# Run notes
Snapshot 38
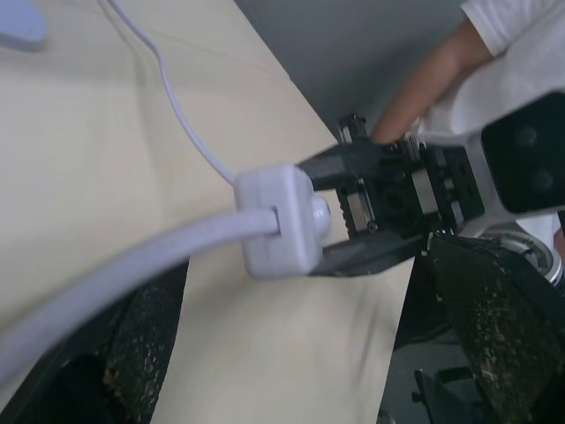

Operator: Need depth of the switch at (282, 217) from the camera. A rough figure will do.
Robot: It's roughly 8 centimetres from the lens.
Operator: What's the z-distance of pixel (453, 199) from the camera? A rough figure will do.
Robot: Around 15 centimetres.
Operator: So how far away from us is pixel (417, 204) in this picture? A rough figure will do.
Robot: Somewhere near 16 centimetres.
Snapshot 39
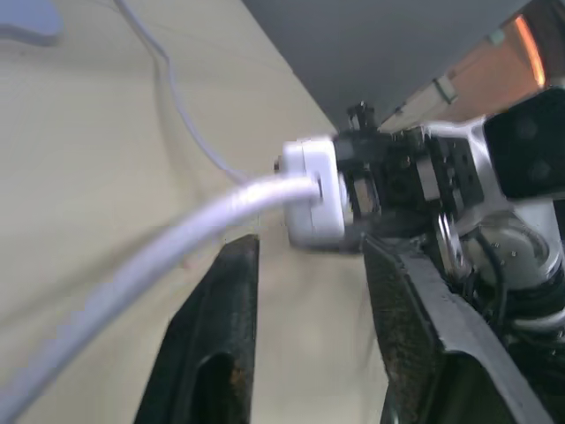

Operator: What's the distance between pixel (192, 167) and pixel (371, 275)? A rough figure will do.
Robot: Looks like 19 centimetres.
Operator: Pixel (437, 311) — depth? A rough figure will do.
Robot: It's about 6 centimetres away.
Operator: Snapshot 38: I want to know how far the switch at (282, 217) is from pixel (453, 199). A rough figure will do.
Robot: Close to 11 centimetres.
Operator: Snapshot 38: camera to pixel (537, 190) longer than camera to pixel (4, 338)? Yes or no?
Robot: yes
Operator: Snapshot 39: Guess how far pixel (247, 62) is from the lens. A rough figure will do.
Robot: Maybe 45 centimetres.
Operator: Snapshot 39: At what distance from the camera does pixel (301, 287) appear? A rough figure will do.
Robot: I'd estimate 27 centimetres.
